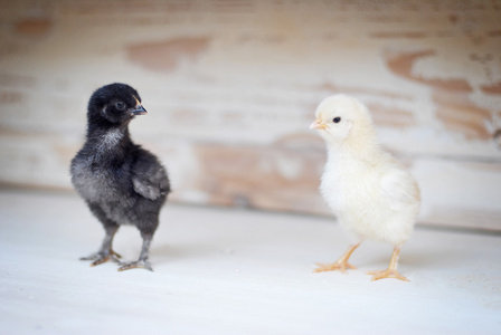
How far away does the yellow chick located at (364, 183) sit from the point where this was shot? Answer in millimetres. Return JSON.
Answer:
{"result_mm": 410}
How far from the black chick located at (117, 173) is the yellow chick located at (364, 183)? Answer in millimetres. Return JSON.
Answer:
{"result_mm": 126}
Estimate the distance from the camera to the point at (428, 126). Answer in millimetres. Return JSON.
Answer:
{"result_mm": 524}
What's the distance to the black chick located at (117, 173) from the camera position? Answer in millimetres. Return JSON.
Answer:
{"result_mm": 406}
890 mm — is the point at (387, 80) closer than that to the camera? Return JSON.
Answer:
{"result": true}
